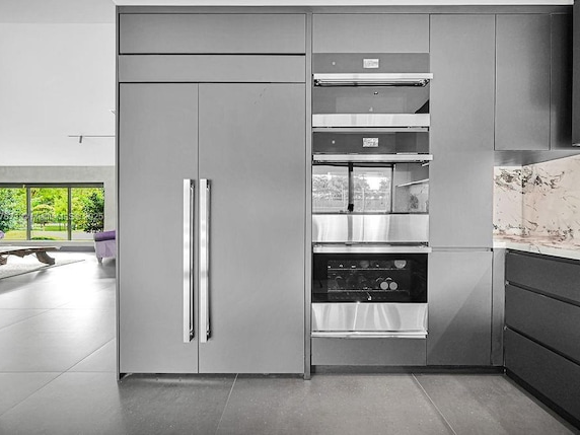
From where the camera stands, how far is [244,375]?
8.25 ft

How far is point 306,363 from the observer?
8.02 ft

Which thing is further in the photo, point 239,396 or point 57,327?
point 57,327

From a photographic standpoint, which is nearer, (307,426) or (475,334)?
(307,426)

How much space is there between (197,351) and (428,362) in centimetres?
144

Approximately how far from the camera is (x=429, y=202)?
245 cm

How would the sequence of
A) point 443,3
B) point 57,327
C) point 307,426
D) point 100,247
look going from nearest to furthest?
point 307,426
point 443,3
point 57,327
point 100,247

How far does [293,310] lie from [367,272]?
1.70 ft

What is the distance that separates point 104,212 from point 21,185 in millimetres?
2720

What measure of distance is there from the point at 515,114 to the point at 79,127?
8.09 metres

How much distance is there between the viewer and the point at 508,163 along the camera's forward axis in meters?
2.87

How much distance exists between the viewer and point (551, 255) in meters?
2.05

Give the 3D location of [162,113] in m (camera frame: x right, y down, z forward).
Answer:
(-0.76, -0.63, 2.40)

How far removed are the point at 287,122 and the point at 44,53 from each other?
11.8 ft

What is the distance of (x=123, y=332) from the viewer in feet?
7.99

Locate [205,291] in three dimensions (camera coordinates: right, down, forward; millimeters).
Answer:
(-505, 442, 2379)

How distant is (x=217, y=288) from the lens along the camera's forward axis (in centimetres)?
242

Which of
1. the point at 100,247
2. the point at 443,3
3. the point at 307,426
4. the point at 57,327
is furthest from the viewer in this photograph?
the point at 100,247

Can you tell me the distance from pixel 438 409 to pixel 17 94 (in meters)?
7.00

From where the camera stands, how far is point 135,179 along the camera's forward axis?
241cm

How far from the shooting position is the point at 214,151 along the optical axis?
2.40 m

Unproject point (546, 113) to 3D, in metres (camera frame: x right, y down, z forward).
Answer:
(1.59, -0.65, 2.44)

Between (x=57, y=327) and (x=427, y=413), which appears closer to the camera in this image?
(x=427, y=413)
